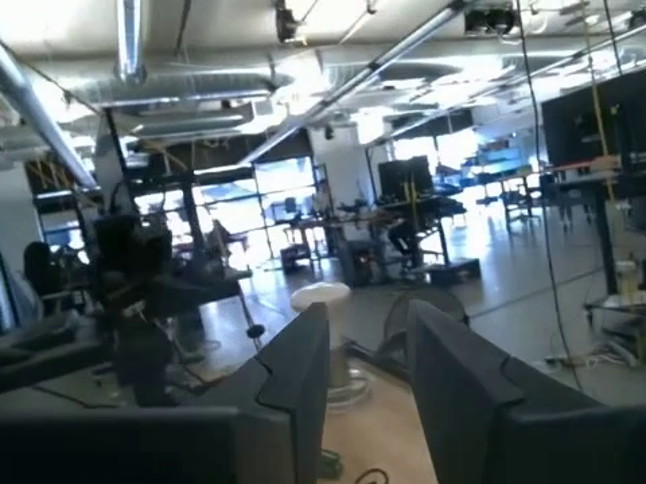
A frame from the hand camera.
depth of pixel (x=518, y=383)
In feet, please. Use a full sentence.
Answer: Pixel (x=518, y=383) lies at roughly 0.2 feet from the camera.
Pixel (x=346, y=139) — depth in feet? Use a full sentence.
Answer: Looking through the camera, pixel (x=346, y=139) is about 18.3 feet away.
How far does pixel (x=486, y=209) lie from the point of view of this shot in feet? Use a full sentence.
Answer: The distance from the camera to pixel (x=486, y=209) comes out to 17.8 feet.
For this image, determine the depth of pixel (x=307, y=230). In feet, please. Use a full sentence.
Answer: From where the picture was taken, pixel (x=307, y=230) is about 17.9 feet away.
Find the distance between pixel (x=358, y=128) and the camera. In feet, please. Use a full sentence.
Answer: The distance from the camera to pixel (x=358, y=128) comes out to 18.4 feet.
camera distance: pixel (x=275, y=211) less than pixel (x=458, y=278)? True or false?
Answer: False.
